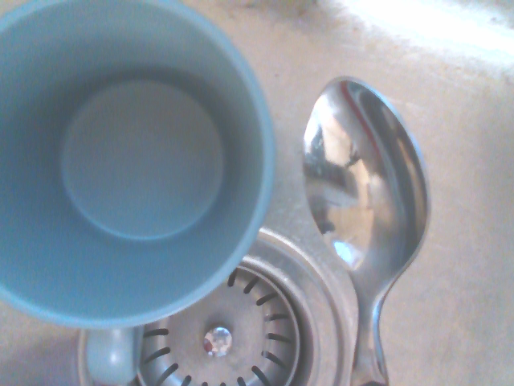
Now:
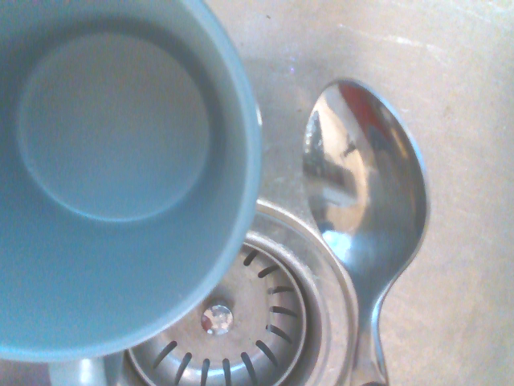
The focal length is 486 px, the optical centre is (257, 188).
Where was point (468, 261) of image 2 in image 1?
[444, 291]
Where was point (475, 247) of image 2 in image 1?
[450, 278]
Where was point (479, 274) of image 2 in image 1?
[454, 303]
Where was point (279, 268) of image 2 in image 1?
[277, 294]
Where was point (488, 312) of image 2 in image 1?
[463, 339]
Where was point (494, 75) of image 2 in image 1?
[463, 130]
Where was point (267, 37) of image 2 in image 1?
[274, 91]
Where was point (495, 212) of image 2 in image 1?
[466, 247]
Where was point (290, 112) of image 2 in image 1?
[291, 153]
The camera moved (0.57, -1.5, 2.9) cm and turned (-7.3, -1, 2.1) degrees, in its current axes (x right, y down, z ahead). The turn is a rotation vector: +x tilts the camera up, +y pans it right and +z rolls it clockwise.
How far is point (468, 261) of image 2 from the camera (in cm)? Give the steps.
In image 1: (444, 291)
Lens distortion: small
With the camera's turn undone = (444, 291) rotated by (7.3, 1, -2.1) degrees = (453, 221)
Disparity in y = 221 - 261 = -40 px
Pixels from centre = 221 - 188 = 33 px
Depth = (focal length × move down - pixels from centre × move ahead) / disparity = (486 × (-1.5) - 33 × 2.9) / (-40) = (-729 - 95.7) / (-40) = -824.7 / (-40) = 20.6 cm
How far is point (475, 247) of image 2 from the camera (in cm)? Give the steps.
In image 1: (450, 278)
Lens distortion: small
With the camera's turn undone = (450, 278) rotated by (7.3, 1, -2.1) degrees = (459, 208)
Disparity in y = 208 - 247 = -39 px
Pixels from centre = 208 - 188 = 20 px
Depth = (focal length × move down - pixels from centre × move ahead) / disparity = (486 × (-1.5) - 20 × 2.9) / (-39) = (-729 - 58) / (-39) = -787 / (-39) = 20.2 cm
